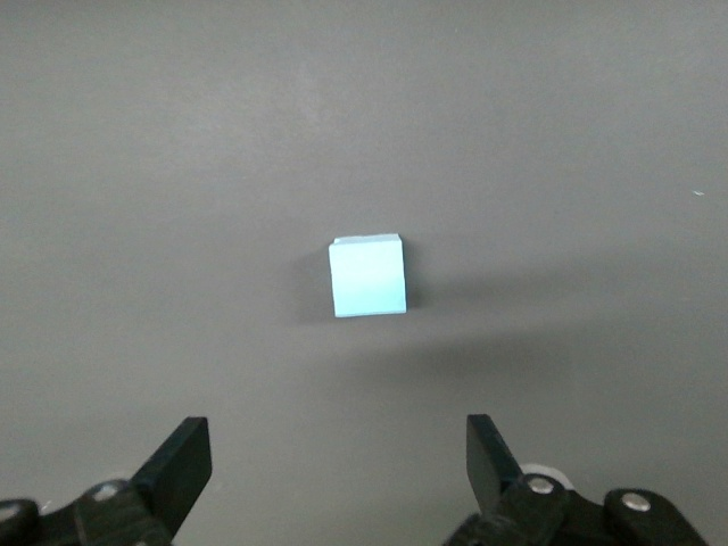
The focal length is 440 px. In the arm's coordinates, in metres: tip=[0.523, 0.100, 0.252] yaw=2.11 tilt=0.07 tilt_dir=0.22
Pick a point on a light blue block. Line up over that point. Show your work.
Light blue block: pixel (367, 264)
Going straight down, the gripper lands at: (360, 316)
Offset right in the picture ~ 0.007 m
Offset up in the picture ~ 0.043 m
Picture right, in the arm's axes = (cos(yaw), sin(yaw)) = (cos(2.11), sin(2.11)) = (-0.513, 0.858)
Picture up, in the arm's axes = (-sin(yaw), cos(yaw)) = (-0.858, -0.513)
Move = offset right * picture right + offset up * picture up = 0.007 * (-0.513, 0.858) + 0.043 * (-0.858, -0.513) = (-0.040, -0.016) m
New position = tip + move = (0.523, 0.100) + (-0.040, -0.016) = (0.483, 0.084) m
Distance to move = sqrt((-0.040)**2 + (-0.016)**2) = 0.043 m
Lined up already (within 0.02 m)? 0.043 >= 0.02, so no
